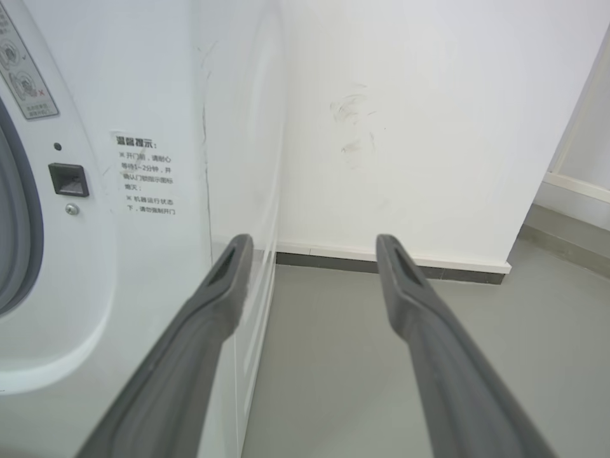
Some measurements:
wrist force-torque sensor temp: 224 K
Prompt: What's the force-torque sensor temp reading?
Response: The force-torque sensor reads 224 K.

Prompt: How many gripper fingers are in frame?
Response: Two

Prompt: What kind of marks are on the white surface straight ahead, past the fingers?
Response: Faint grey scuffs

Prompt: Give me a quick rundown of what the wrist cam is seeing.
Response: A white front-loading machine, probably a washer, stands on the left with part of its round door and a printed notice in view. To its right are a white wall or panel with some scuffs and a plain grey floor. The two gripper fingers reach in from the bottom and nothing is held between them.

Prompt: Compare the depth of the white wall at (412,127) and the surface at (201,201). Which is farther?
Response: The white wall at (412,127)

